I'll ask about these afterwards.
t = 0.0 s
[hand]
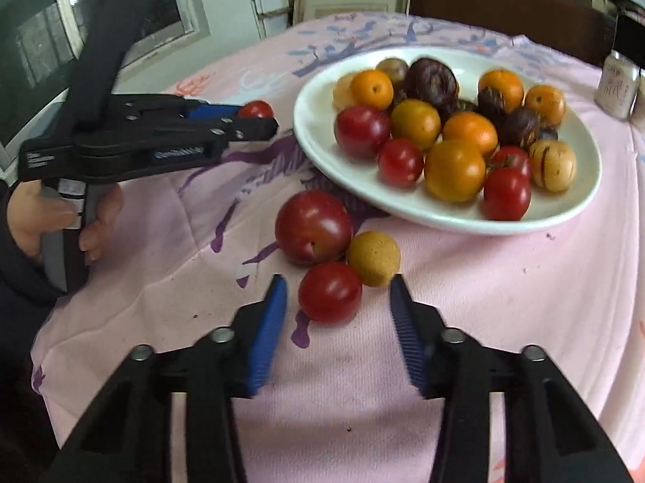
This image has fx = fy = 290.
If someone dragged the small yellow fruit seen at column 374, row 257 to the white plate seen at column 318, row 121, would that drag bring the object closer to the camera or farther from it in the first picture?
farther

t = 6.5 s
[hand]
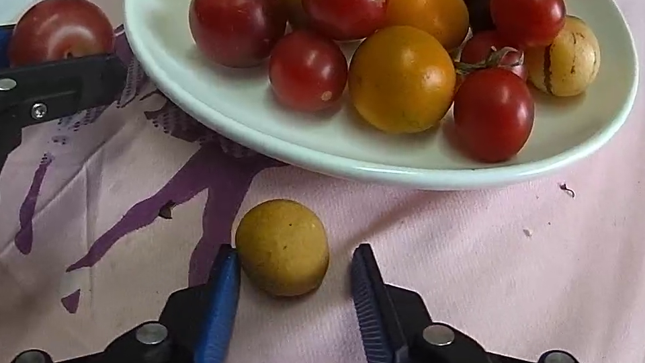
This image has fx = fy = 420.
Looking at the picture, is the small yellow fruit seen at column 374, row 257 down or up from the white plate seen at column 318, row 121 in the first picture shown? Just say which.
down

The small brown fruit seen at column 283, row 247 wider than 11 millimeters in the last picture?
yes

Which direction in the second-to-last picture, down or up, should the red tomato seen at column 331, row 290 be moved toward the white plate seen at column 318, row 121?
up

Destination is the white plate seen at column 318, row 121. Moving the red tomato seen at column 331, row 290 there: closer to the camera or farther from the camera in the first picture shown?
farther

